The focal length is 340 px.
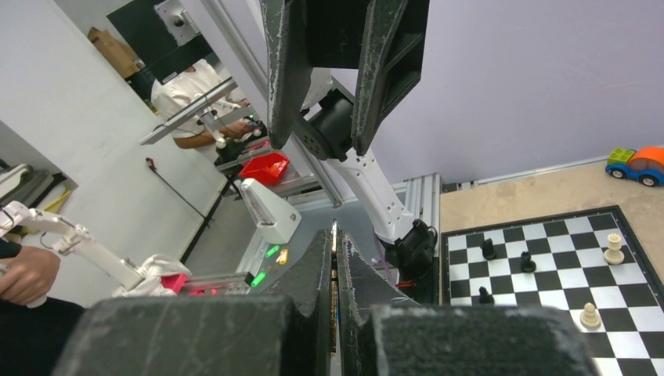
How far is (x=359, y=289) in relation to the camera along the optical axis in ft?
0.26

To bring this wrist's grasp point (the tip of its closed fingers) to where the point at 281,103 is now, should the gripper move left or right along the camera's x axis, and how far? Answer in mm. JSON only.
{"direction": "left", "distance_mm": 23}

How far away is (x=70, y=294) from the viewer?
2.03 meters

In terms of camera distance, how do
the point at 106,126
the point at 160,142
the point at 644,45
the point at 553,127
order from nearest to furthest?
the point at 644,45 < the point at 553,127 < the point at 106,126 < the point at 160,142

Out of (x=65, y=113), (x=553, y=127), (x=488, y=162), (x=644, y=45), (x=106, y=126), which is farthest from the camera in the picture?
(x=106, y=126)

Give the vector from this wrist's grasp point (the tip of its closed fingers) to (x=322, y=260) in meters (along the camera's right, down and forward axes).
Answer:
(-0.003, -0.006, -0.047)

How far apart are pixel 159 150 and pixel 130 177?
0.36 m

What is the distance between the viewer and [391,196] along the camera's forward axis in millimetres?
584

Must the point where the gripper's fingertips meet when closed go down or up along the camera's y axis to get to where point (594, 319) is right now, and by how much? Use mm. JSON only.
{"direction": "down", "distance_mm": 157}

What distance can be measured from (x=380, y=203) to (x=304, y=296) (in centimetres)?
50.3

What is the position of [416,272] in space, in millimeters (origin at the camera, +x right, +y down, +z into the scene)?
(156, 159, 675)

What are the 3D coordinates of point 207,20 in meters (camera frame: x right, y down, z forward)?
(-0.328, -0.430, 0.844)

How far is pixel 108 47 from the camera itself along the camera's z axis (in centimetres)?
253.7

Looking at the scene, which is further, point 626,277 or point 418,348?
point 626,277

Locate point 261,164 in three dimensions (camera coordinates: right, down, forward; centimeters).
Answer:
(-31.7, -11.9, 141.5)

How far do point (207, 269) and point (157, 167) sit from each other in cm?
93.6

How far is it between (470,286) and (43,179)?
96.99 inches

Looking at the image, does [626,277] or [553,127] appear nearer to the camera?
[626,277]

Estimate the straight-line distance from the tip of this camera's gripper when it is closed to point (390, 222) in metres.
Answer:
0.45

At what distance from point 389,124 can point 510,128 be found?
0.915ft

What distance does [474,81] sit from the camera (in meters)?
0.72

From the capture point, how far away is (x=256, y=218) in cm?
97.1

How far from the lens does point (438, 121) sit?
2.655ft

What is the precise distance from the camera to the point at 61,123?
7.117 ft

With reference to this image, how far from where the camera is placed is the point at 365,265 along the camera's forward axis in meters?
0.10

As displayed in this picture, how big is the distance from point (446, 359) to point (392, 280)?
713 millimetres
